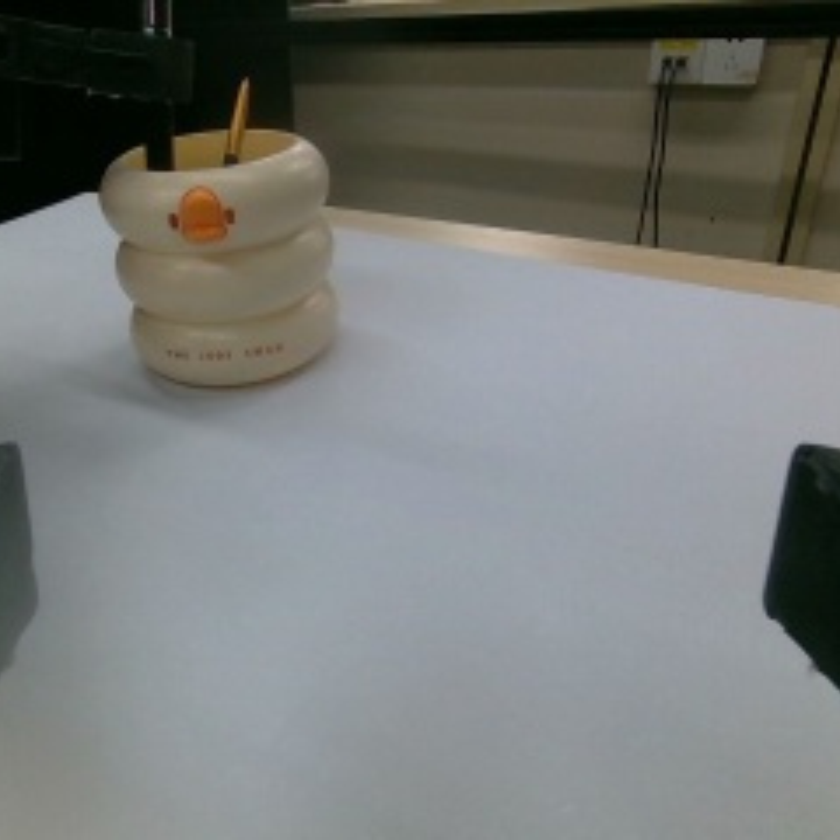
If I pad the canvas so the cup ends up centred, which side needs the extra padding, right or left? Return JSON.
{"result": "left"}
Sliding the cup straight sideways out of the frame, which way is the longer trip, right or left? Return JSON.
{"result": "right"}
